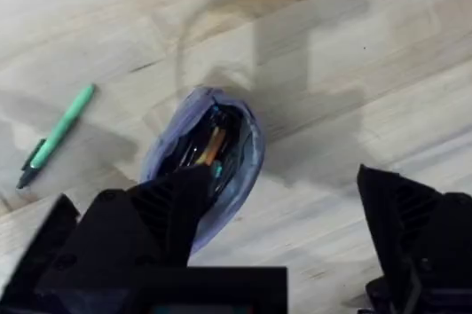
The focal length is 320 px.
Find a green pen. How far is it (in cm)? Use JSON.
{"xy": [49, 143], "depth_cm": 35.5}
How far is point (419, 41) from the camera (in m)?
0.38
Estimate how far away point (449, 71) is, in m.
0.39
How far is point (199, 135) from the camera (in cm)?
34.0
